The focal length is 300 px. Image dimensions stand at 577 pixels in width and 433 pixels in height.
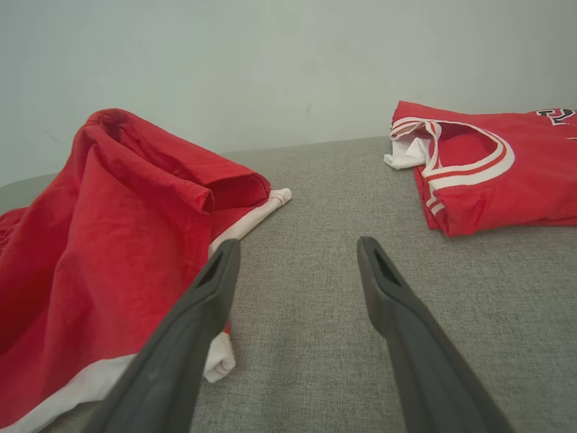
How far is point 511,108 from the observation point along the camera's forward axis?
41.8cm

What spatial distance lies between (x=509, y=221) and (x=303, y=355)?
14.7cm

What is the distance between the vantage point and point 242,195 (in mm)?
238

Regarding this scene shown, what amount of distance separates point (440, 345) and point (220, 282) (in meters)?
0.059

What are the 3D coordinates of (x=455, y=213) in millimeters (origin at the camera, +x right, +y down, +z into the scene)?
(102, -2, 172)

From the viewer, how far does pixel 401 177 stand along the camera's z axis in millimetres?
258

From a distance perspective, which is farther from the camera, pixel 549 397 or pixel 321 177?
pixel 321 177

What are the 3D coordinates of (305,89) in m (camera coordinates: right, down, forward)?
(0.028, -0.204, 0.470)

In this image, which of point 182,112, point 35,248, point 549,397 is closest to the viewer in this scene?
point 549,397

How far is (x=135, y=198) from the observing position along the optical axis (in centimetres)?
18.7

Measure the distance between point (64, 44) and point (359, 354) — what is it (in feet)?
2.147

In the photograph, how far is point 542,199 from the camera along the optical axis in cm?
16.8

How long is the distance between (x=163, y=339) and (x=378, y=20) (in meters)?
0.465

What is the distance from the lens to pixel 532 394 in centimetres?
11.9

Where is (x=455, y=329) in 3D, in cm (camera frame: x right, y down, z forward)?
(8.7, 5.9, 14.7)

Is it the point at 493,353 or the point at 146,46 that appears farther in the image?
the point at 146,46

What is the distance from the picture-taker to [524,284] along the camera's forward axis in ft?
0.510

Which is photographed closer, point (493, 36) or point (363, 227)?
point (363, 227)

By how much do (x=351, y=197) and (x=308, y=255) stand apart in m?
0.071

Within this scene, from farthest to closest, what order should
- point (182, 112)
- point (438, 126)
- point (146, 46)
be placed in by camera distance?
point (182, 112)
point (146, 46)
point (438, 126)

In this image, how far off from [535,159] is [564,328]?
11.9 centimetres

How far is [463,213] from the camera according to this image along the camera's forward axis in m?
0.172

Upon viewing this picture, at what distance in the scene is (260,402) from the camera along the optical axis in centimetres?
14.4
